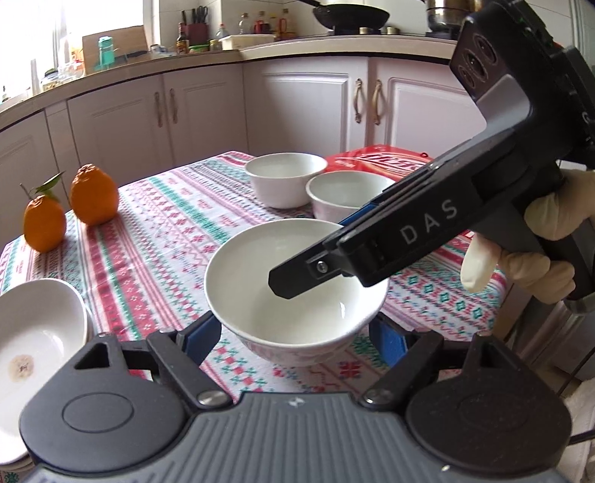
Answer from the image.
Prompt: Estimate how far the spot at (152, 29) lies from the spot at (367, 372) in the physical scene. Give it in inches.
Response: 70.5in

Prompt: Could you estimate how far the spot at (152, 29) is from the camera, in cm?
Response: 108.6cm

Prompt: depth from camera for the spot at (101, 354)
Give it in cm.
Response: 7.5cm

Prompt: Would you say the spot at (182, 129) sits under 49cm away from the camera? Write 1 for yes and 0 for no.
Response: 0

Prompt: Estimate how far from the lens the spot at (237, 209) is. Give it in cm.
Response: 37.8cm

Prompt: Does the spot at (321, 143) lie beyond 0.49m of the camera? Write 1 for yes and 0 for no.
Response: 1

